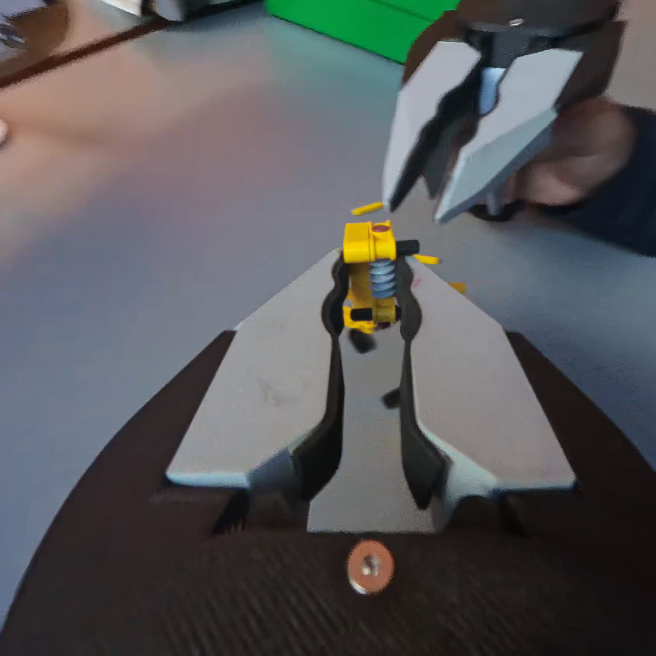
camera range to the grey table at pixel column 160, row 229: 260 mm
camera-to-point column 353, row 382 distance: 211 mm
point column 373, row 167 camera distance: 310 mm
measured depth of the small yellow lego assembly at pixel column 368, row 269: 132 mm
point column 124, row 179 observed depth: 282 mm
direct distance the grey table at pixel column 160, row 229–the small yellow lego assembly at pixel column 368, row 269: 180 mm
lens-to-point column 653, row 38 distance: 557 mm
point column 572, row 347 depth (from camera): 228 mm
